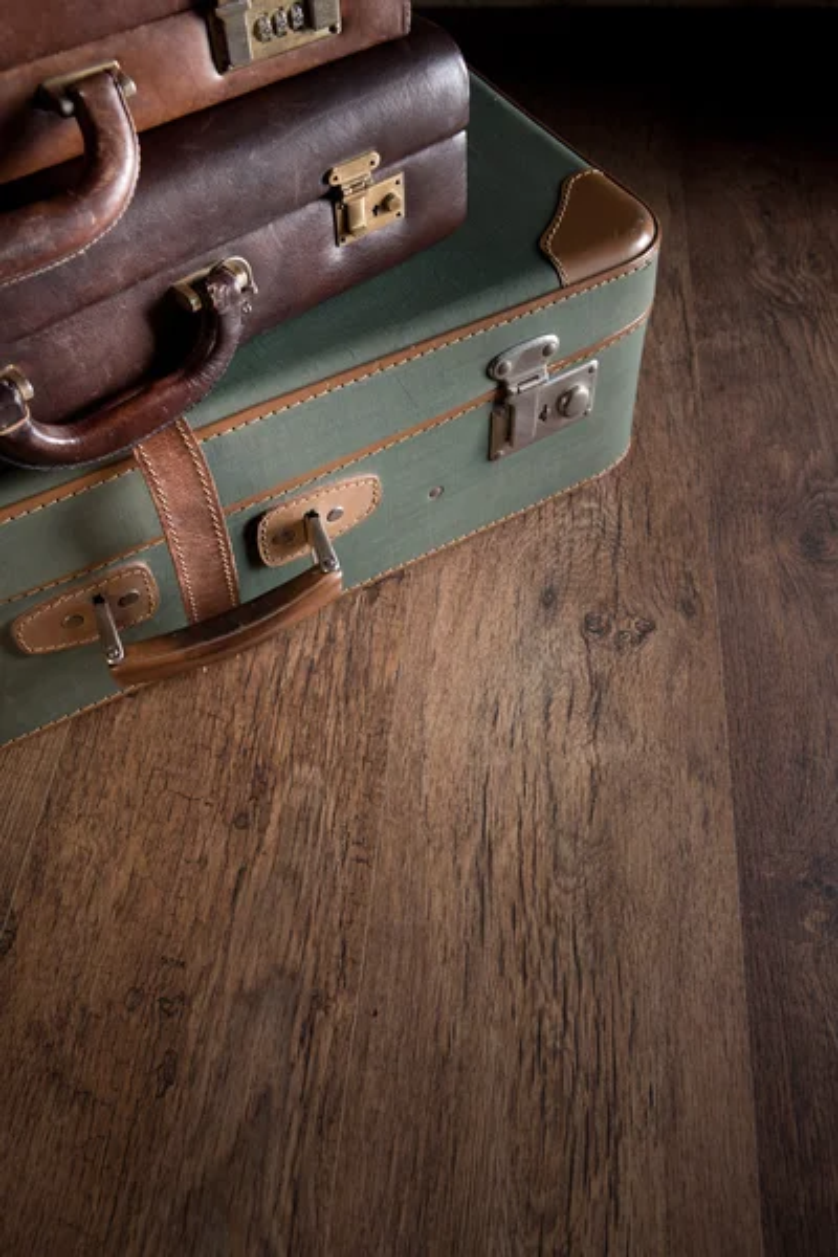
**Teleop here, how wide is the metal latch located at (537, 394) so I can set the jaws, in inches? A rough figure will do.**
2 inches

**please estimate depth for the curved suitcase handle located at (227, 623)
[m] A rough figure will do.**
The depth is 0.97 meters.

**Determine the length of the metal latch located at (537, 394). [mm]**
It's 80 millimeters long.

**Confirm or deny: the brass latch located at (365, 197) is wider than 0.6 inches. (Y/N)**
Y

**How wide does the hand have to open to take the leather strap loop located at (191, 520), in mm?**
32 millimeters

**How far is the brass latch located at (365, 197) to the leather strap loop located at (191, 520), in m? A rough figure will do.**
Approximately 0.19 meters.

